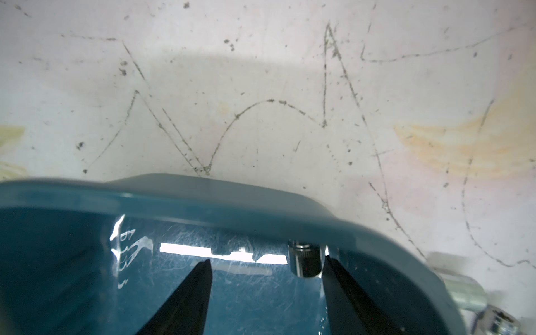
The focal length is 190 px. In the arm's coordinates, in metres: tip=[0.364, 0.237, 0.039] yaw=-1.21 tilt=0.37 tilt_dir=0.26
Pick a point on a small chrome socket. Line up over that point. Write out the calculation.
Small chrome socket: pixel (306, 259)
Spot straight below the gripper: (265, 251)
Offset right in the picture ≈ 0.022 m
Offset up in the picture ≈ 0.004 m
Picture right, in the arm's axes = (cos(yaw), sin(yaw)) = (cos(-1.21), sin(-1.21)) = (0.353, -0.936)
Picture up, in the arm's axes = (-sin(yaw), cos(yaw)) = (0.936, 0.353)
Move = offset right * picture right + offset up * picture up = 0.022 * (0.353, -0.936) + 0.004 * (0.936, 0.353) = (0.012, -0.019) m
Goal = tip + move = (0.364, 0.237) + (0.012, -0.019) = (0.376, 0.218) m
Length of the move = sqrt(0.012^2 + (-0.019)^2) = 0.022 m
Already lined up (within 0.02 m)? 0.022 >= 0.02, so no
